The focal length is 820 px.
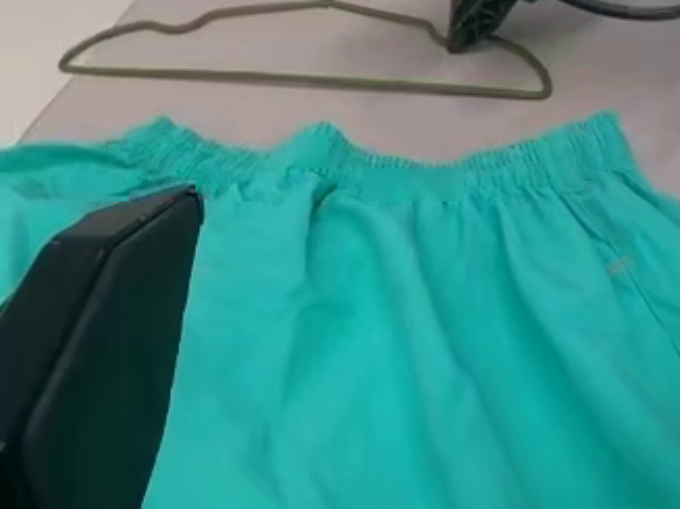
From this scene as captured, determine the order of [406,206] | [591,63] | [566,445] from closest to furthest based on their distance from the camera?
[566,445]
[406,206]
[591,63]

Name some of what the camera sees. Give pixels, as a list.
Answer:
- thin olive wire hanger (294,77)

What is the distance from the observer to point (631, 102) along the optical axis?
391 mm

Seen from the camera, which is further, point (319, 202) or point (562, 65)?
point (562, 65)

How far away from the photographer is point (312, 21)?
476mm

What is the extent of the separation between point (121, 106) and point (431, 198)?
19.0 cm

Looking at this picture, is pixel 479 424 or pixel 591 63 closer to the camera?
pixel 479 424

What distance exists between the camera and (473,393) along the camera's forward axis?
266mm

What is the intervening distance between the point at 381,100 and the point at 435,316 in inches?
6.34

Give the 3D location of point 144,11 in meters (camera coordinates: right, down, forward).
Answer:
(-0.121, -0.152, 0.505)

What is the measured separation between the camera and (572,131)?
1.104 feet

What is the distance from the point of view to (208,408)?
272 millimetres

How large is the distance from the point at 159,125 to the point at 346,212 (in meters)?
0.12

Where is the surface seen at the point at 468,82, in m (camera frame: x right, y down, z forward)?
(0.067, -0.090, 0.417)

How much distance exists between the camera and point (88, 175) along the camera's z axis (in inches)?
14.35

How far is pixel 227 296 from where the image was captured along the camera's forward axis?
299 millimetres

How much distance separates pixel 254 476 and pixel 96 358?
0.19 metres

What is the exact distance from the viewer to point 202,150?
37.4 cm
